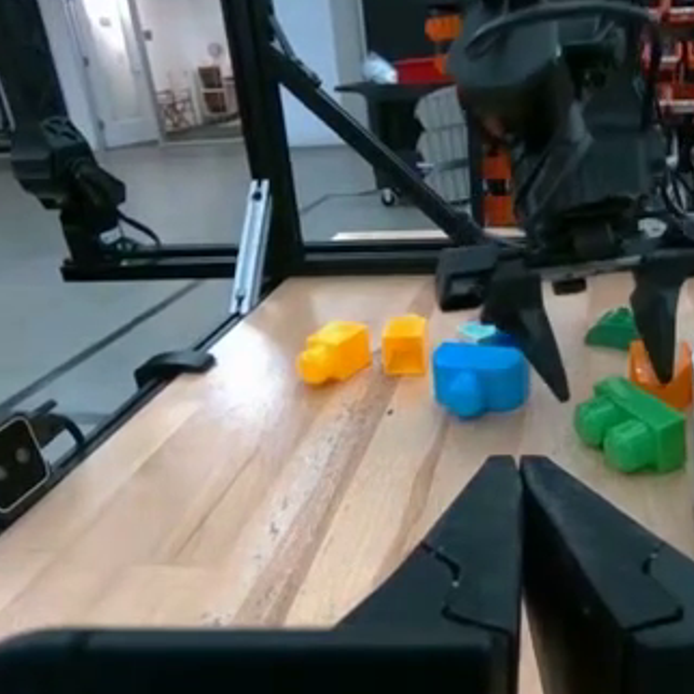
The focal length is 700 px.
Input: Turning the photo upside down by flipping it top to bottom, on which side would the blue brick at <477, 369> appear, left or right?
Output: right
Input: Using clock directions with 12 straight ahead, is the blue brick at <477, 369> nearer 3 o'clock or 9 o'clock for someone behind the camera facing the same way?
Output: 3 o'clock
